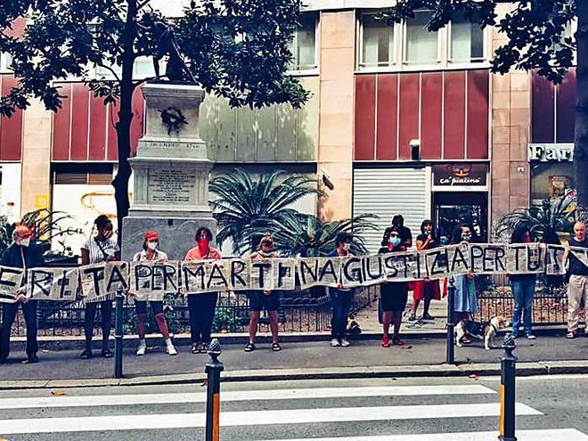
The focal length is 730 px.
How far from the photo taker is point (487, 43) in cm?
2236

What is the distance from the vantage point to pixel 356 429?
659 cm

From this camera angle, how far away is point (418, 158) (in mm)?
22450

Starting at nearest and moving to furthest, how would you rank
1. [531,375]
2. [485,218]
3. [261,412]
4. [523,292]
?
[261,412] → [531,375] → [523,292] → [485,218]

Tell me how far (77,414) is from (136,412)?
59 centimetres

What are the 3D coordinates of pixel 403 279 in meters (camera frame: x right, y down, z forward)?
(1.62, 0.87, 10.71)

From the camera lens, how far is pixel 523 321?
11.4 metres

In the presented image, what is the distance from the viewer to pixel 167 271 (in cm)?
1020

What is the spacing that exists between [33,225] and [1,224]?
62cm

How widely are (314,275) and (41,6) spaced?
907 centimetres

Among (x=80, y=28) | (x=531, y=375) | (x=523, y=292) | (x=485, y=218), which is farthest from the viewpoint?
(x=485, y=218)

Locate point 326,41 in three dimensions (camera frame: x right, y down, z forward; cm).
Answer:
(105, -577, 2338)

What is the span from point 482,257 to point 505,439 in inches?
255

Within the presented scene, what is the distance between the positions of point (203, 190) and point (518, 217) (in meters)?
8.98

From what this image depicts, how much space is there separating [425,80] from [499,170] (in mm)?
3632

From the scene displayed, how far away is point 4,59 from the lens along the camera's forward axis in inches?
988

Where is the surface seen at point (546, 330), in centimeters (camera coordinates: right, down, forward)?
(405, 176, 1159)

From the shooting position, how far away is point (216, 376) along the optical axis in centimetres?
475

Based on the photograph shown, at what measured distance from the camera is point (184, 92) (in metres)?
14.2

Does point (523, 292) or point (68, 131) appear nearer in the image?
point (523, 292)

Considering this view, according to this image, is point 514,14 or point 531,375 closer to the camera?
point 531,375

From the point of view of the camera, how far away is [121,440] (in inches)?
247
